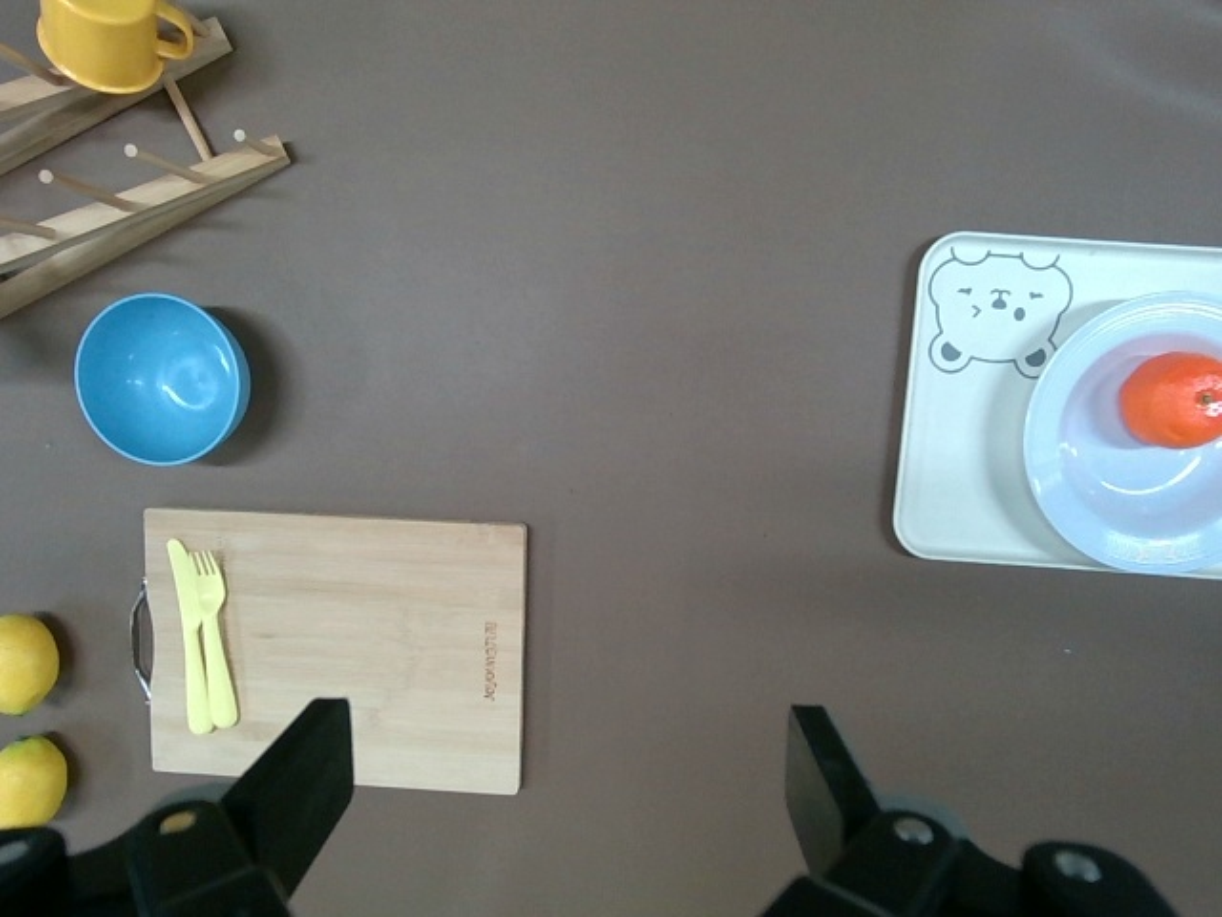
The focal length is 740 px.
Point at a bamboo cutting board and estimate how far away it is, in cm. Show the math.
Pixel: (396, 616)
Edges: (155, 642), (521, 659)
Span in pixels = √((521 - 155)² + (659 - 642)²) = 366 px
Actual span ≈ 32.4 cm
Depth = focal length × actual span / span in pixels = 740 × 32.4 / 366 = 65.5 cm
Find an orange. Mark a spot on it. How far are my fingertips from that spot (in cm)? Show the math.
Where the fingertips would meet: pixel (570, 746), depth ≈ 16.4 cm
Orange: pixel (1173, 392), depth ≈ 54.0 cm
Forward = object depth - fingertip depth = 54.0 - 16.4 = 37.6 cm
Right of the fingertips ≈ 42.0 cm
Down from the fingertips ≈ -11.7 cm
Total distance = √(forward² + right² + down²) = √(37.6² + 42.0² + (-11.7)²) = 57.6 cm
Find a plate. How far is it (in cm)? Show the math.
Pixel: (1135, 505)
Edges: (1122, 304), (1122, 568)
Span in pixels = 568 - 304 = 264 px
Actual span ≈ 21.6 cm
Depth = focal length × actual span / span in pixels = 740 × 21.6 / 264 = 60.5 cm
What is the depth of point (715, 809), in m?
0.649
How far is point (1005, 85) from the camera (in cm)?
58.3
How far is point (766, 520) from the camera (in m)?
0.624
